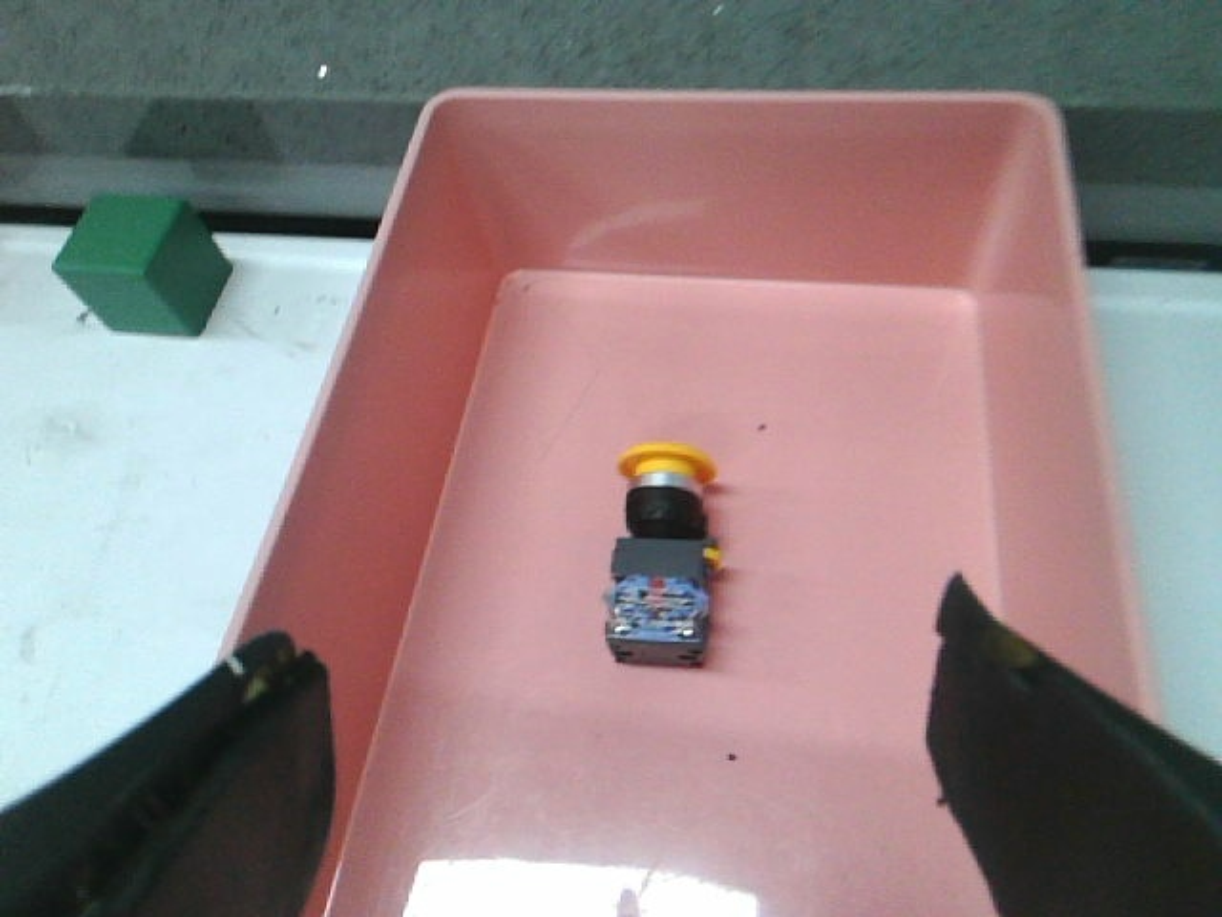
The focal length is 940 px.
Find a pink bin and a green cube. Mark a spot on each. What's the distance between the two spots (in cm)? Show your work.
Pink bin: at (821, 287), depth ≈ 42.8 cm
Green cube: at (142, 262), depth ≈ 42.2 cm
Offset in the image plane ≈ 30.5 cm
Depth offset = 42.8 − 42.2 = 0.6 cm
Distance = √(offset in the image plane² + depth offset²) = √(30.5² + 0.6²) = 30.5 cm
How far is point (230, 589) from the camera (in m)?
0.384
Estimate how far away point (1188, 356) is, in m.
0.393
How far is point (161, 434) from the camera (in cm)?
42.9
